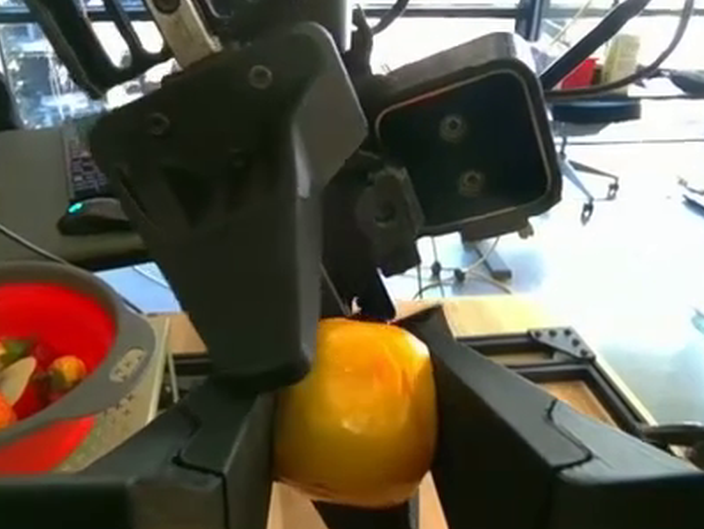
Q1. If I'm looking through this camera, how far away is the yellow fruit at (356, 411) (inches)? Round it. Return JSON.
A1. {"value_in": 3}

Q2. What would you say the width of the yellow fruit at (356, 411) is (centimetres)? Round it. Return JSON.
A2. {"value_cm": 2}

